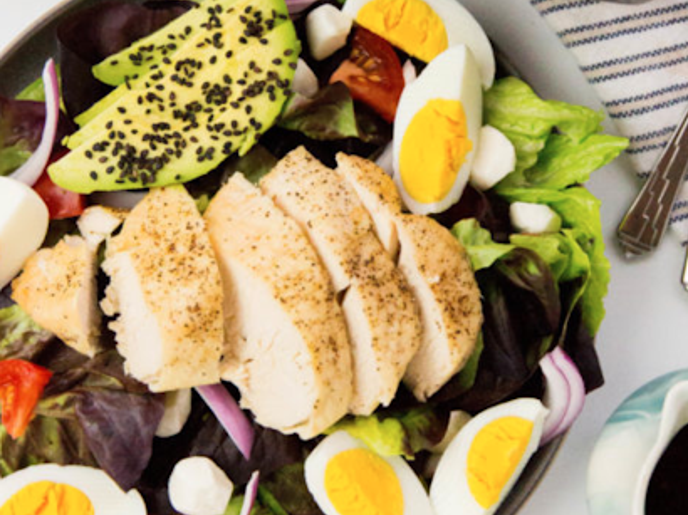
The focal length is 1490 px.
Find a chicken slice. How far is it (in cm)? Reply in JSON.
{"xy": [351, 275], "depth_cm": 44.4}
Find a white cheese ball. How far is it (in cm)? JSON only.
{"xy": [198, 488], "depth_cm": 46.3}
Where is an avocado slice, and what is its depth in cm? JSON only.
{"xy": [190, 108], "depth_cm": 46.0}
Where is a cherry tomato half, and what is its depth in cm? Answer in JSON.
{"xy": [373, 72], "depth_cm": 47.6}
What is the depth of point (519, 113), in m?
0.476
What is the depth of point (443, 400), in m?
0.473
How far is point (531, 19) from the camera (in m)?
0.496
